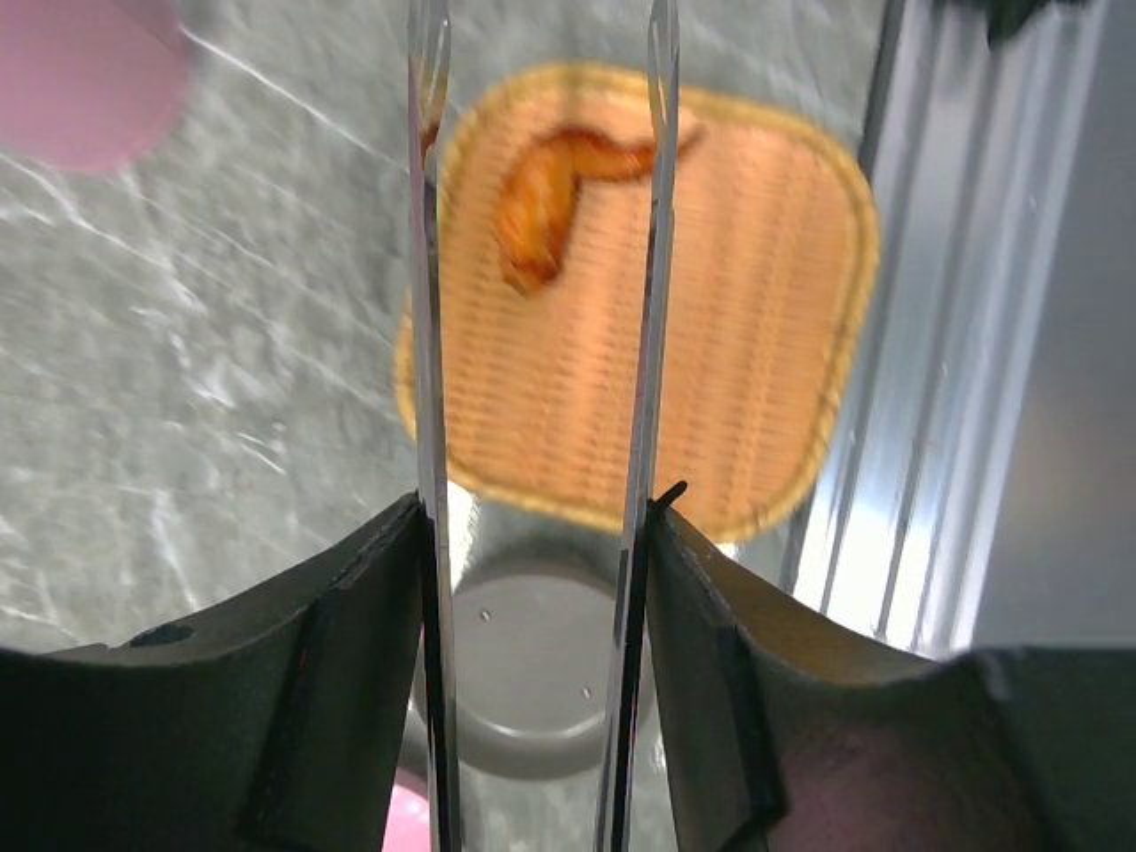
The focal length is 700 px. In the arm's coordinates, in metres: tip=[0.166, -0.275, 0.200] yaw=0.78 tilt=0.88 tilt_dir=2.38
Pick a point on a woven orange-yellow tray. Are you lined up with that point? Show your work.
Woven orange-yellow tray: at (774, 261)
Going straight down, the gripper lands at: (571, 469)
Offset right in the picture ≈ 0.091 m
Offset up in the picture ≈ 0.095 m
Picture right, in the arm's axes = (cos(yaw), sin(yaw)) = (cos(0.78), sin(0.78)) = (0.711, 0.703)
Picture up, in the arm's axes = (-sin(yaw), cos(yaw)) = (-0.703, 0.711)
Move = offset right × picture right + offset up × picture up = 0.091 × (0.711, 0.703) + 0.095 × (-0.703, 0.711) = (-0.002, 0.132) m
New position = tip + move = (0.166, -0.275) + (-0.002, 0.132) = (0.164, -0.143) m
Distance to move = √((-0.002)² + 0.132²) = 0.132 m
Lined up (within 0.02 m)? 0.132 ≥ 0.02, so no
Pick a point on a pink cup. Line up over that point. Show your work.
Pink cup: at (93, 70)
Going straight down, the gripper lands at: (571, 469)
Offset right in the picture ≈ -0.199 m
Offset up in the picture ≈ 0.167 m
Picture right, in the arm's axes = (cos(yaw), sin(yaw)) = (cos(0.78), sin(0.78)) = (0.711, 0.703)
Picture up, in the arm's axes = (-sin(yaw), cos(yaw)) = (-0.703, 0.711)
Move = offset right × picture right + offset up × picture up = -0.199 × (0.711, 0.703) + 0.167 × (-0.703, 0.711) = (-0.259, -0.021) m
New position = tip + move = (0.166, -0.275) + (-0.259, -0.021) = (-0.093, -0.296) m
Distance to move = √((-0.259)² + (-0.021)²) = 0.260 m
Lined up before moving (within 0.02 m)? 0.260 ≥ 0.02, so no
